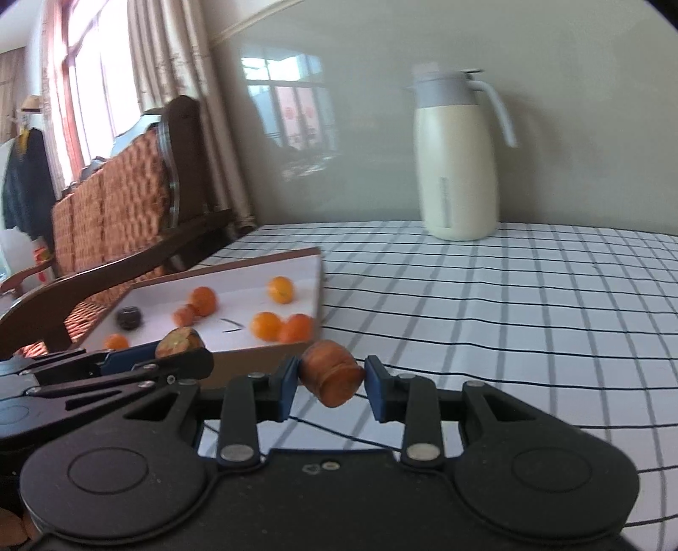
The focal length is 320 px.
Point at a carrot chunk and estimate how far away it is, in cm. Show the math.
Position in the image: (332, 373)
Edge pixels: (310, 392), (350, 352)
Span in the image = √((350 − 310)² + (392 − 352)²) = 57 px
Physical span ≈ 2.4 cm
Distance = focal length × physical span / span in the image = 320 × 2.4 / 57 = 13.5 cm
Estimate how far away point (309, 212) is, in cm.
74.9
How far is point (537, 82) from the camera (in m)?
0.380
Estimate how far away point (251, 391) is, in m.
0.085
